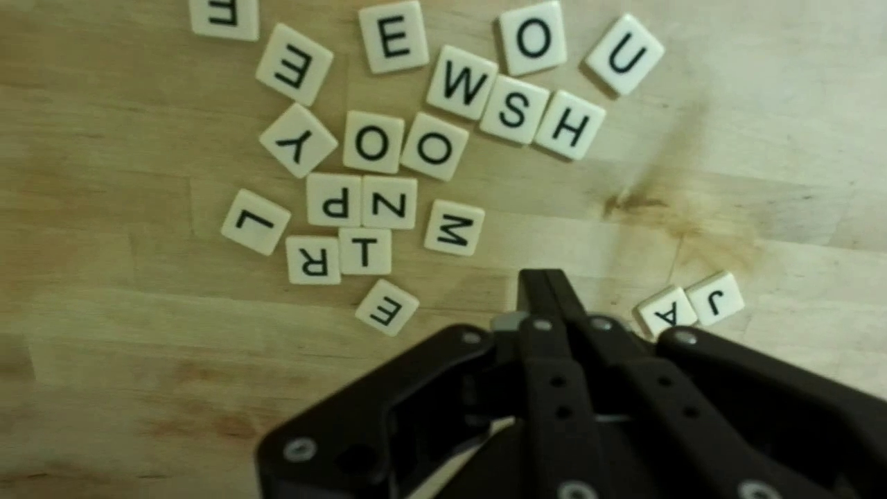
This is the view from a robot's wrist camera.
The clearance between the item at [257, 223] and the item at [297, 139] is 1.3 centimeters.
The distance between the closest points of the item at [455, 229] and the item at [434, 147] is 0.9 centimeters.
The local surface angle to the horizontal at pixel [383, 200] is 1°.
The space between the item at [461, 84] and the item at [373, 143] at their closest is 1.0 centimeters.
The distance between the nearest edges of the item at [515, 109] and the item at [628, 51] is 1.4 centimeters.
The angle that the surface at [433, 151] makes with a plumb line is 90°.
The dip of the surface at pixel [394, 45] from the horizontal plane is 0°.
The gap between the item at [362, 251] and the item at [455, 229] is 1.2 centimeters.
